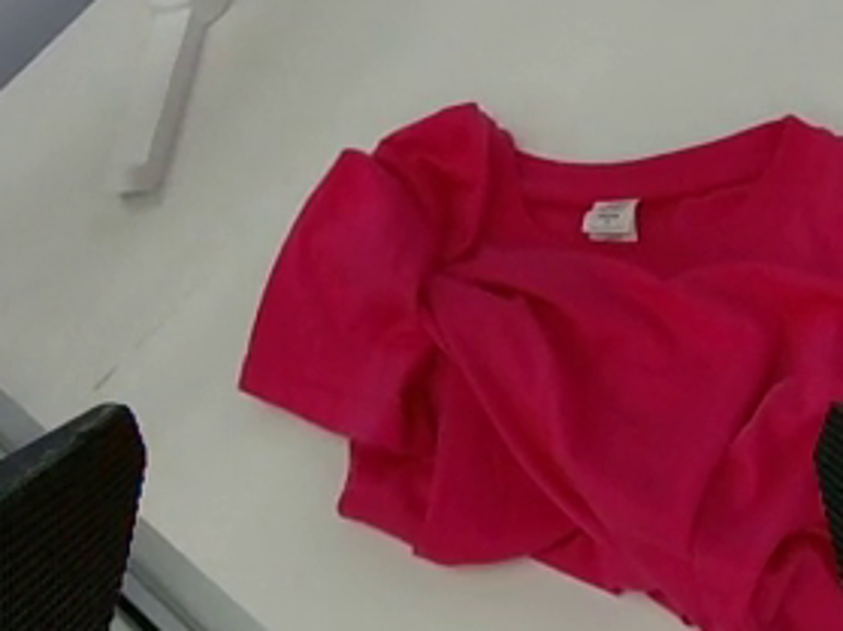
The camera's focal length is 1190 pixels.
Q: Suppose the white tag located at (611, 218) gets nudged to the left in the picture; would it end up more centred?
A: yes
Q: Someone directly in front of the camera, looking back at it, wants to face the t-shirt located at (578, 366). Should they turn right or left?
A: left
